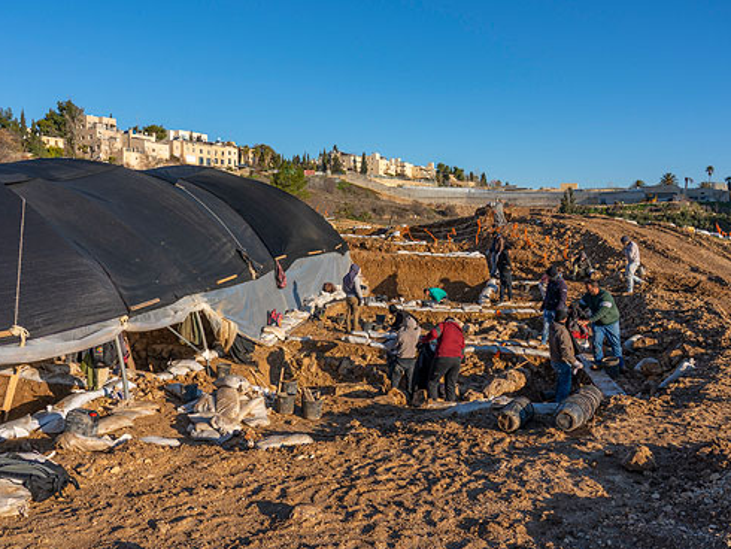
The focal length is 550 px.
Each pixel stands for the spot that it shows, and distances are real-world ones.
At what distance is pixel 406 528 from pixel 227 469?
6.55 ft

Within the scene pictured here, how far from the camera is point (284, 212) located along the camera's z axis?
1392 cm

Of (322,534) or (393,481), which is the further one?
(393,481)

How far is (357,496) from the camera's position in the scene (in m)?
4.57

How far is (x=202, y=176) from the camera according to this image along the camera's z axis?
13488mm

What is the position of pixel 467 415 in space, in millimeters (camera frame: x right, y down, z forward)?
(1295, 1782, 7032)

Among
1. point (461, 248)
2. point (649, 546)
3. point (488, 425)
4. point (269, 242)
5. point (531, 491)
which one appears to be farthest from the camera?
point (461, 248)

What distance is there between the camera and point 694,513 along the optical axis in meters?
4.04

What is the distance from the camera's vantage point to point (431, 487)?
471 centimetres

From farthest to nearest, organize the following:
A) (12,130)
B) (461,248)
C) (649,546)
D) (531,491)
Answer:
(12,130)
(461,248)
(531,491)
(649,546)

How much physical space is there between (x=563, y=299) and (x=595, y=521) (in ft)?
17.6

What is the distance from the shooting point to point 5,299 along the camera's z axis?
5935mm

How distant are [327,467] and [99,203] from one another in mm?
5816

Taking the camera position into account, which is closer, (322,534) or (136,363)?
(322,534)

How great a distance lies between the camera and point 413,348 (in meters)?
7.94

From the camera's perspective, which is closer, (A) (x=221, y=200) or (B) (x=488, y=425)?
(B) (x=488, y=425)

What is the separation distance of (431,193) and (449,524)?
59.6 metres

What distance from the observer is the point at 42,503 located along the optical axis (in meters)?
4.44

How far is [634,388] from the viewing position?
8544 millimetres

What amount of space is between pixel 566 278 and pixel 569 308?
6197 millimetres

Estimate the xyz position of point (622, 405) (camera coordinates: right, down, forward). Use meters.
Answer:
(3.11, 1.57, 6.72)

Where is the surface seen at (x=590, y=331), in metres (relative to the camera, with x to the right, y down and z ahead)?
(3.99, 1.01, 9.80)

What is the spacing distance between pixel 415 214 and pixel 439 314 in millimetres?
37822
